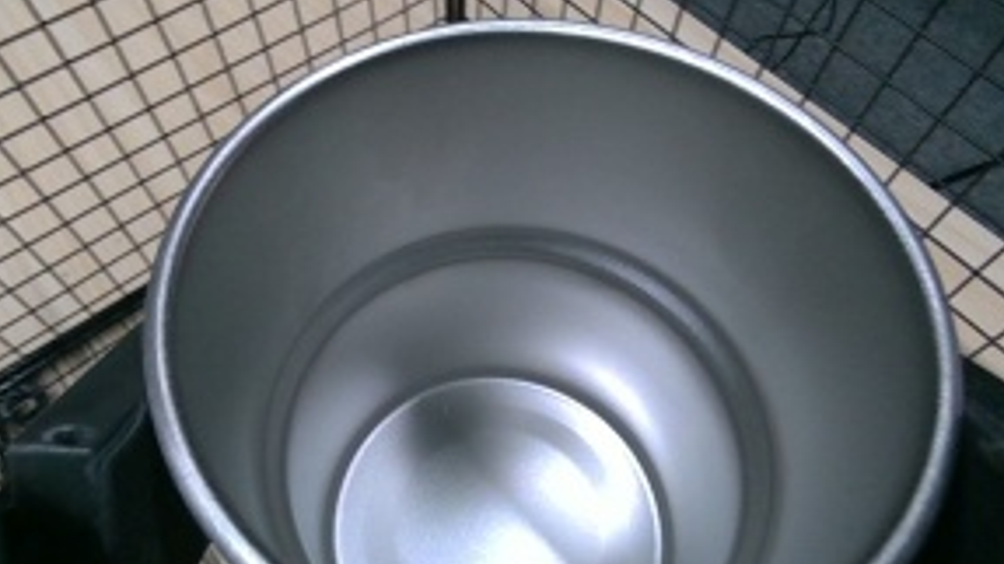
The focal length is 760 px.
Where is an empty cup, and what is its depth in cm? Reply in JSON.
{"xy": [543, 390], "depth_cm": 12.3}
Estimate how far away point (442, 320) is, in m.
0.12
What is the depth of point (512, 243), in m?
0.11
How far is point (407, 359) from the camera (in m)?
0.12
